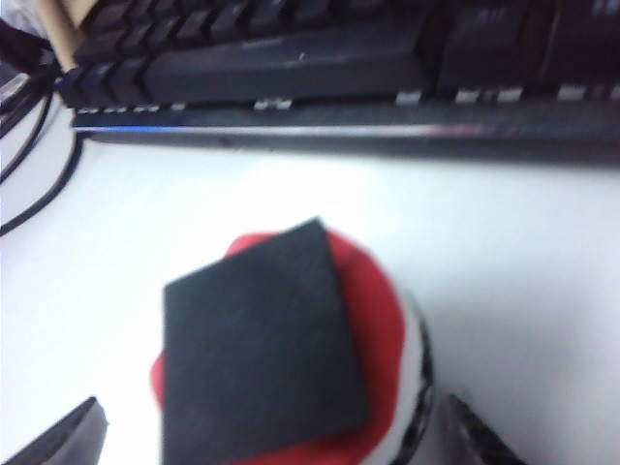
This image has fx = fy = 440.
so is the white doll at pixel 386,334 left of the tool tip or what
no
Is the gripper lined up with the keyboard at pixel 320,68 to within 2 centimetres?
no
In this picture, how far from the camera is the white doll at pixel 386,334, in cm? Number only.
7.2
